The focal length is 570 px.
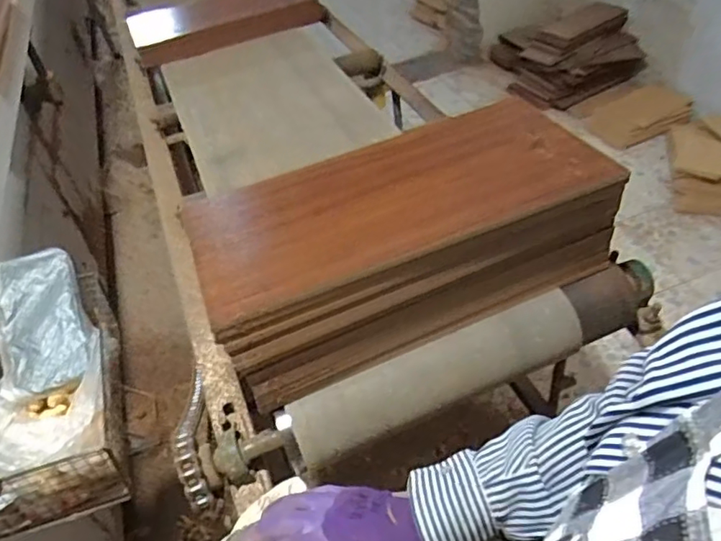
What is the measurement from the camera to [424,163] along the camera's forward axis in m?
0.76

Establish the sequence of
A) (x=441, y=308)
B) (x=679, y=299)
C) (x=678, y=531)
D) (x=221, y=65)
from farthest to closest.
(x=679, y=299) > (x=221, y=65) > (x=441, y=308) > (x=678, y=531)

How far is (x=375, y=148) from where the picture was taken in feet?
2.62

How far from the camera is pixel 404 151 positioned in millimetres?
788

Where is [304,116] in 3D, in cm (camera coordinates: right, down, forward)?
(-12.6, -34.6, 126.8)

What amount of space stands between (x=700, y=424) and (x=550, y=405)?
3.693 feet

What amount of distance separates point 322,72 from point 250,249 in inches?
36.77

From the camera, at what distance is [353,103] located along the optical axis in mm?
1283

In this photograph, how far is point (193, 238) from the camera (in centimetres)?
67.8

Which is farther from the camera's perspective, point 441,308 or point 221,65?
point 221,65

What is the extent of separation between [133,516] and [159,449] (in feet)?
0.57

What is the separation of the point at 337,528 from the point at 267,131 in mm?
928

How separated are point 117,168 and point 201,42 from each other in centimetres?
113.3

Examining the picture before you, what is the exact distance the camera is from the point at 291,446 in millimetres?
683

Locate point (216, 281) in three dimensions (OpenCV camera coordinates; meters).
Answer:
(-0.155, 0.012, 0.611)

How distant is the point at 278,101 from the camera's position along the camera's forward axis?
131.1cm

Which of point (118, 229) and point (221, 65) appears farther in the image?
point (118, 229)

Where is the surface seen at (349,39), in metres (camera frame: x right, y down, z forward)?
(-0.036, -0.737, 1.812)

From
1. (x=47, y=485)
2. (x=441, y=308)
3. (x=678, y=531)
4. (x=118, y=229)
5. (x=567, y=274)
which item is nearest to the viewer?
(x=678, y=531)

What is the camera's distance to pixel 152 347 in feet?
5.61

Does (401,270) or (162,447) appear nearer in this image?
(401,270)

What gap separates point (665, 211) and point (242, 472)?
1922 millimetres

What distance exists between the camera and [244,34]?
167.7 centimetres
